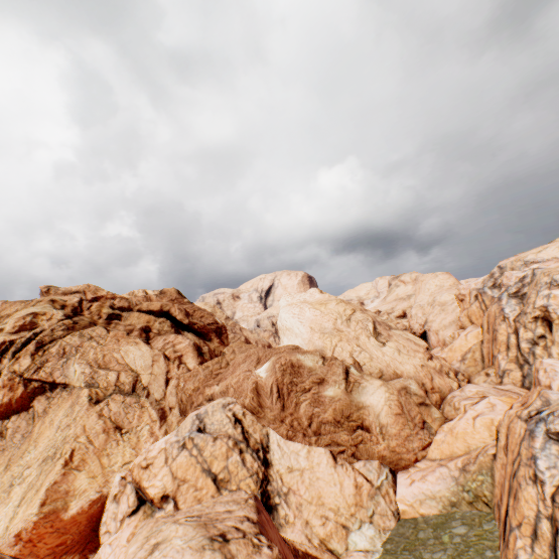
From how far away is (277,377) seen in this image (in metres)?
29.5

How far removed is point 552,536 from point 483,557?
578 centimetres

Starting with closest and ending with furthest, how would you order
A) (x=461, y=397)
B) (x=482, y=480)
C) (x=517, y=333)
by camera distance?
(x=482, y=480), (x=461, y=397), (x=517, y=333)

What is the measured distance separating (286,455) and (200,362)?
17.9m

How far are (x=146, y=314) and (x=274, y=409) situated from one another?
24.1 metres

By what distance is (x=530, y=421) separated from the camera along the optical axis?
17262 millimetres

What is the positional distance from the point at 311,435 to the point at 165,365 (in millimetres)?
18890

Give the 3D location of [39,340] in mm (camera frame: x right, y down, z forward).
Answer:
(-24573, 6357, 33243)

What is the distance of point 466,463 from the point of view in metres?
23.2

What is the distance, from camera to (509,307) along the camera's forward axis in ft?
127

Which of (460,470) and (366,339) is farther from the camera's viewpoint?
(366,339)

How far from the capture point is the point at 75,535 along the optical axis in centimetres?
2552

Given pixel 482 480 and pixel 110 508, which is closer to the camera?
pixel 482 480

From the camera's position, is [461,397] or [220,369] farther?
[220,369]

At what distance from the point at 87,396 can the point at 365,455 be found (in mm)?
25970

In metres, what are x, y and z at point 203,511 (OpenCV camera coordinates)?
(-2.04, 6.27, 8.80)

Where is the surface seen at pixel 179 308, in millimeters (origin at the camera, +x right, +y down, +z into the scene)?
(-14608, 4364, 47326)

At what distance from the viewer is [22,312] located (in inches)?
1362

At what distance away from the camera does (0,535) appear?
23674mm

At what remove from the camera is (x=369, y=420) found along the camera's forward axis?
28.6 m

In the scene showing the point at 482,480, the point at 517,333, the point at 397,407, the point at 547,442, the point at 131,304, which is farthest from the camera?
the point at 131,304

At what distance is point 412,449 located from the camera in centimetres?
2815

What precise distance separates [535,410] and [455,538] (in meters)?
9.50
